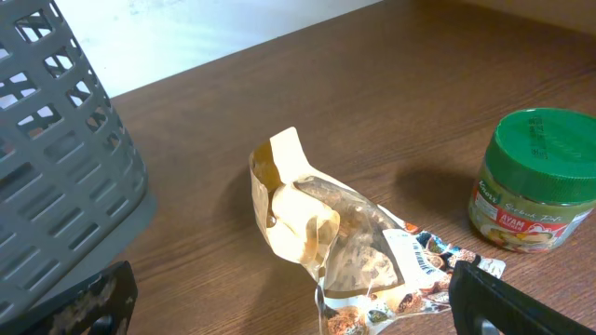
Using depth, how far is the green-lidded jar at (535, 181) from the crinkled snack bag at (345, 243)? Measured point to point, the green-lidded jar at (535, 181) and the crinkled snack bag at (345, 243) are 4.7 inches apart.
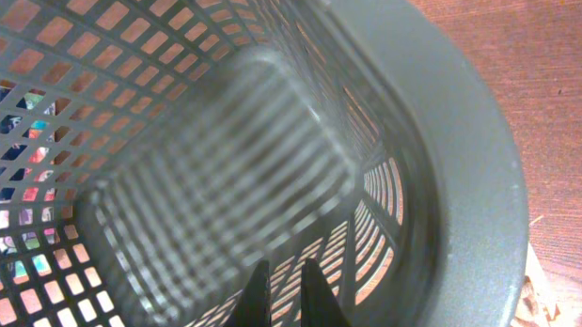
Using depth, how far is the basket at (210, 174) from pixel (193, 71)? Measured point to point, the basket at (210, 174) and pixel (193, 71) are 4.8 inches apart.
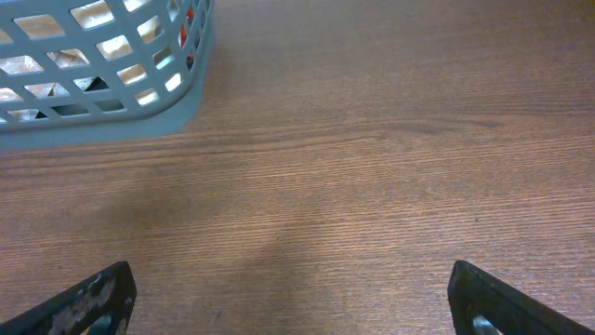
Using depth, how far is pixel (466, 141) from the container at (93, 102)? Measured point to point, pixel (466, 141) and the container at (93, 102) are 12.0 inches apart.
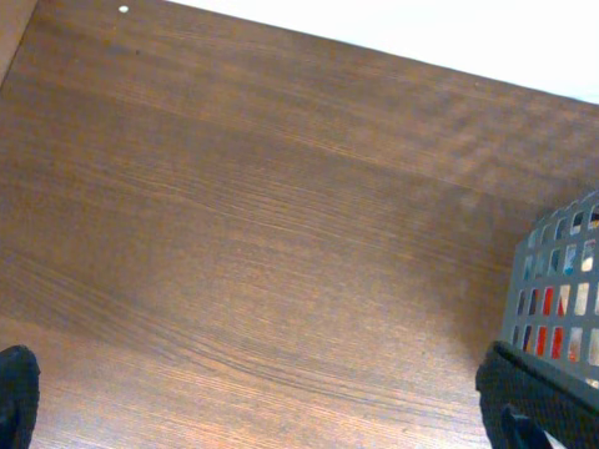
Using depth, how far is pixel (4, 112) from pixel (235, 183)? Measured point to point, pixel (4, 112) and pixel (235, 183) are 11.7 inches apart.
